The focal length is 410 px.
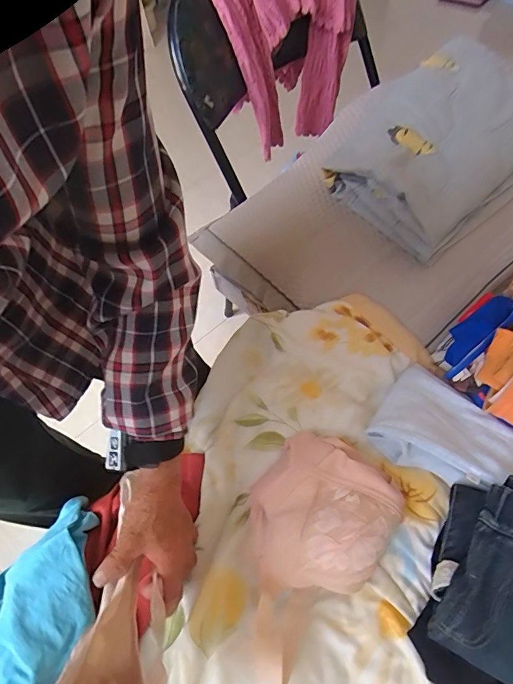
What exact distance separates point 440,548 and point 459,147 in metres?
0.55

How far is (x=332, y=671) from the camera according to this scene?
0.39 metres

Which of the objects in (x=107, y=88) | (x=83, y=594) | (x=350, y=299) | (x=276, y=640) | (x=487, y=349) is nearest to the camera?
(x=107, y=88)

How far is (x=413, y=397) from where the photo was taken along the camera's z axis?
515mm

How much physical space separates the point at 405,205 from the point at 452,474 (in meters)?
0.37

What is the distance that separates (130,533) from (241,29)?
78.8cm

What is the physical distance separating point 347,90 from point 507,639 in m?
1.03

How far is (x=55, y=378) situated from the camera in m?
0.43

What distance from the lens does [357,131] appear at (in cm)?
66.1

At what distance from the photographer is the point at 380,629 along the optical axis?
399 millimetres

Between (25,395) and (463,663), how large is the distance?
47.7cm

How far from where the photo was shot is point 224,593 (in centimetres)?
42.6

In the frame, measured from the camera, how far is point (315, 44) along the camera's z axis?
845mm

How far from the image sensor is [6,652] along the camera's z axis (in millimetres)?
375

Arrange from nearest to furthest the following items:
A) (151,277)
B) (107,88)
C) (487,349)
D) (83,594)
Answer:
(107,88) → (151,277) → (83,594) → (487,349)

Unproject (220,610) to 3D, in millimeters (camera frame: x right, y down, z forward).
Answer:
(-37, 285, 416)

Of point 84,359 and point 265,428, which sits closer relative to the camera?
point 84,359

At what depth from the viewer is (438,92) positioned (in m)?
0.67

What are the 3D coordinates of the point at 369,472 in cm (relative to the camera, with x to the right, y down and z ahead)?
(12.8, 14.7, 44.1)

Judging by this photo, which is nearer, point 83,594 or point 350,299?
point 83,594

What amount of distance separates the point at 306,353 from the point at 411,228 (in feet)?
0.78

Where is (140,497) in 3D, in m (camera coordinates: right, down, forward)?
(-0.108, 0.149, 0.388)

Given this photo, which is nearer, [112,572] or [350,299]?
[112,572]
